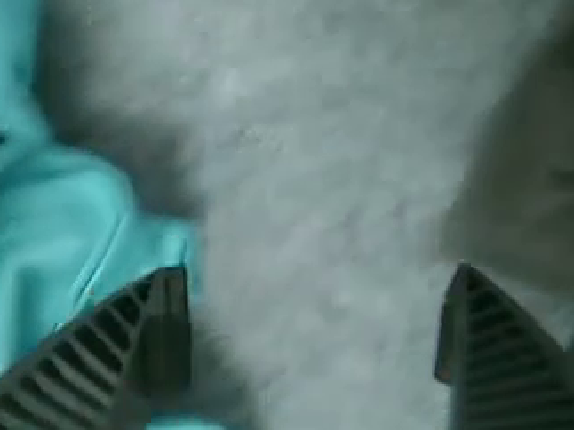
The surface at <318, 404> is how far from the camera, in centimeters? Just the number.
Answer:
27.5
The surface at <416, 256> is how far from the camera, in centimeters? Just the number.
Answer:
27.0
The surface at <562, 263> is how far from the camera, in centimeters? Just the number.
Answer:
25.8
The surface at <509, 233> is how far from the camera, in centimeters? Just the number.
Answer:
26.1
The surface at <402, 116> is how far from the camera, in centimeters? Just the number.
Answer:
26.9
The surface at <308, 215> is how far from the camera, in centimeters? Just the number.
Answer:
27.3
